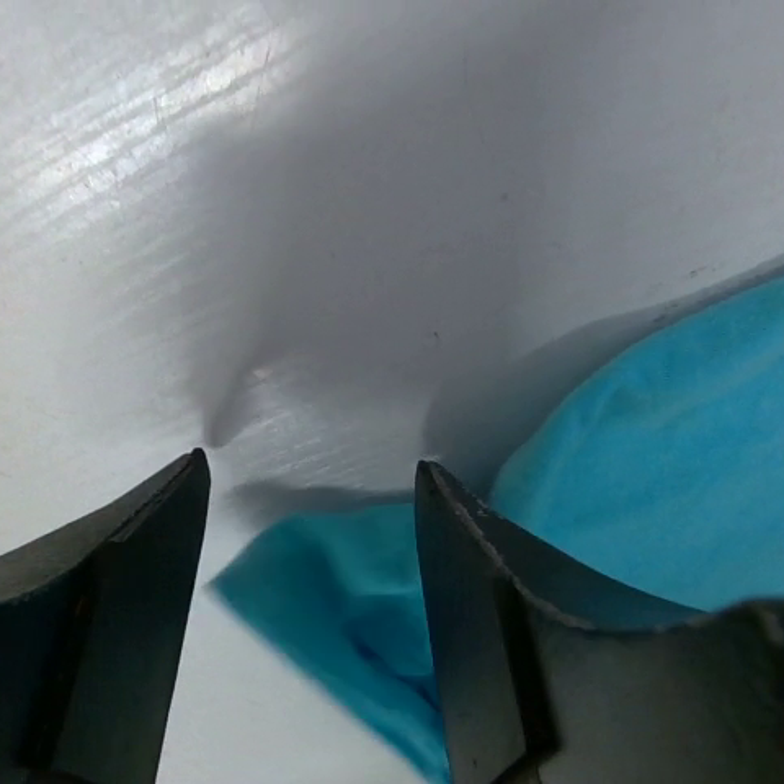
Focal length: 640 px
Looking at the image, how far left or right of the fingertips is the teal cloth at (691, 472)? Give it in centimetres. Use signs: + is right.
+9.5
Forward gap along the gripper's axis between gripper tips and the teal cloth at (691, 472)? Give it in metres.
0.006
